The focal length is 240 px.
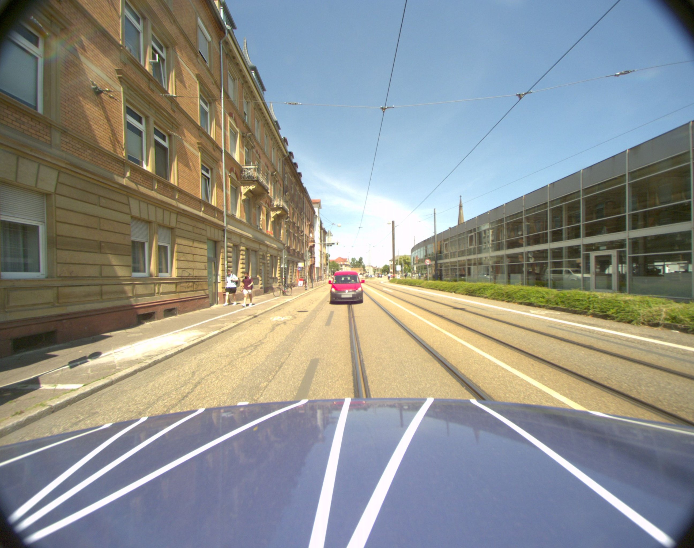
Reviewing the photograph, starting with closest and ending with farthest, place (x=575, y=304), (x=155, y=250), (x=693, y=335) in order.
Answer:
(x=693, y=335), (x=155, y=250), (x=575, y=304)

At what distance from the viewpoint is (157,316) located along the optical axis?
8344 millimetres

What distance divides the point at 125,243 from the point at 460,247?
2927 cm

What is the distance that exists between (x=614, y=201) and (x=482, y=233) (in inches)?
457

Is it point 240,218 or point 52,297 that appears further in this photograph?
point 240,218

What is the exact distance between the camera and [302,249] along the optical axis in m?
37.7

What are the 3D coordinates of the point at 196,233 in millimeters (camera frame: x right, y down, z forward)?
(-6687, -1900, 10704)

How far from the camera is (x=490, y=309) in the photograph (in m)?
10.9

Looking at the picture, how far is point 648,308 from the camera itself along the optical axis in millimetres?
7212

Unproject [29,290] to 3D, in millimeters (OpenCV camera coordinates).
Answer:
(-6578, 295, 5033)

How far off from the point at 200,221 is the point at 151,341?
6.19 metres

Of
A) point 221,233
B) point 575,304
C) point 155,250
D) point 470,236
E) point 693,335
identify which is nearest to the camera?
point 693,335

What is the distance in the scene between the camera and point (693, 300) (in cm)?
936

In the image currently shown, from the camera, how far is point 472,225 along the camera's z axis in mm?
25339

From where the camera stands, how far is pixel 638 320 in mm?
6959

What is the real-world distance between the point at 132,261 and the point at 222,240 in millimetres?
4896

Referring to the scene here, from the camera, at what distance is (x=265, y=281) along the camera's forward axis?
20.3 metres

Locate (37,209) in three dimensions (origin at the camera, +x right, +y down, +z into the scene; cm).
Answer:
(-680, -146, 533)

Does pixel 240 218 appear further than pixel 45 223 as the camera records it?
Yes

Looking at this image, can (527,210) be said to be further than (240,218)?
Yes

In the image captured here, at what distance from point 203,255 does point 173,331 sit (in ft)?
15.5

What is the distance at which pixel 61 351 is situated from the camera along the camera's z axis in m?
5.49

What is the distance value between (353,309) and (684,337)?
9856mm
